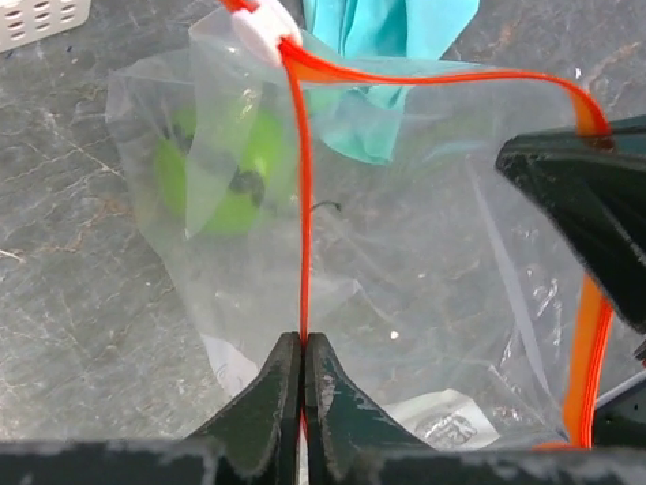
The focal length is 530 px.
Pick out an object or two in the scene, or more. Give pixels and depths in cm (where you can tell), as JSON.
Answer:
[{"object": "zipper", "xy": [303, 192]}, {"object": "bag", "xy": [412, 274], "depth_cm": 44.2}]

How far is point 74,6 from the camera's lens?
11.83 inches

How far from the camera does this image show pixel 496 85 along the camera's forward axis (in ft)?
1.595

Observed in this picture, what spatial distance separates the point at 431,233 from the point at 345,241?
82 millimetres

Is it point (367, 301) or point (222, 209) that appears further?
point (367, 301)

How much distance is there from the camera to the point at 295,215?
397 millimetres

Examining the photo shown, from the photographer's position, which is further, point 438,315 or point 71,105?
point 438,315

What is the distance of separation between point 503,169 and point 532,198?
15 mm

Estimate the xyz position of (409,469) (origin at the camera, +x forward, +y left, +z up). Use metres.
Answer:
(0.032, -0.005, -0.014)

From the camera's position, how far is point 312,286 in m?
0.402

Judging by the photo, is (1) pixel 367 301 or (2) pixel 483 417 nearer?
(1) pixel 367 301

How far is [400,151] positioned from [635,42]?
32.7cm

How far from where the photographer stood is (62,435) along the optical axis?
1.061 ft

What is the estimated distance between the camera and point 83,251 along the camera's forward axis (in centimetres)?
33.3

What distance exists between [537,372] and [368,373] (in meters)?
0.187

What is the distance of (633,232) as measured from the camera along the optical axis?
0.167m

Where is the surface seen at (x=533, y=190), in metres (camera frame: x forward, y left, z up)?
(0.196, -0.077, 0.019)

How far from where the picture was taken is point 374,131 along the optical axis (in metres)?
0.412
